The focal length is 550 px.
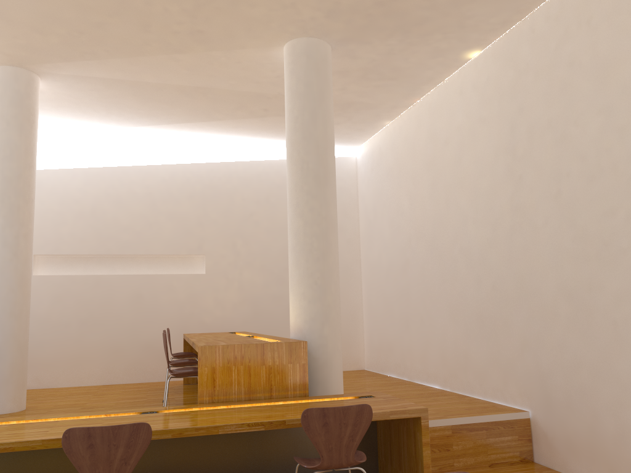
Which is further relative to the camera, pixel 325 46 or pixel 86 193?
pixel 86 193

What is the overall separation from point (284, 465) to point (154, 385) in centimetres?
349

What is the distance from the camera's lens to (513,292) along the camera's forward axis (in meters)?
4.47

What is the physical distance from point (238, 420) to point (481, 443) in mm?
2075

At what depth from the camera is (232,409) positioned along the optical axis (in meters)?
3.38

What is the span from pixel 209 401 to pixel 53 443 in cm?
113

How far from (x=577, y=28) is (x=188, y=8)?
2.89m

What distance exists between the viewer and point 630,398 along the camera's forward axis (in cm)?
334

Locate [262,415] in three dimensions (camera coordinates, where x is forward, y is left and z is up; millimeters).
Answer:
(3140, 306, -1028)

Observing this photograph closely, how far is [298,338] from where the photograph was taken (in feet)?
14.4

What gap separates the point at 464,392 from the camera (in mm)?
5183

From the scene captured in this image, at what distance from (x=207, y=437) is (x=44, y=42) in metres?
3.71

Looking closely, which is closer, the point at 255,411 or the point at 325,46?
the point at 255,411

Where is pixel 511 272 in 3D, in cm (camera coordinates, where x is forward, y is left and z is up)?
(451, -161, -30)

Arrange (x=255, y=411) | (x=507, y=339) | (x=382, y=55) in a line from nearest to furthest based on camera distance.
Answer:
1. (x=255, y=411)
2. (x=507, y=339)
3. (x=382, y=55)

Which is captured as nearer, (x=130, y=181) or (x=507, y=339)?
(x=507, y=339)

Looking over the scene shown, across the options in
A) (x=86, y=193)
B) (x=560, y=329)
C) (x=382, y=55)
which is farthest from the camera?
(x=86, y=193)

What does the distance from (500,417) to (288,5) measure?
3577 mm

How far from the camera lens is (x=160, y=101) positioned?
6.17 m

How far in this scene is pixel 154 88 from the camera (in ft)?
19.1

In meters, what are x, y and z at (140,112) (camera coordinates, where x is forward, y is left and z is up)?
(6.46, 2.07, 1.47)

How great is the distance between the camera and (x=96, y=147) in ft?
24.1

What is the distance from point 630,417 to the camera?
334 centimetres
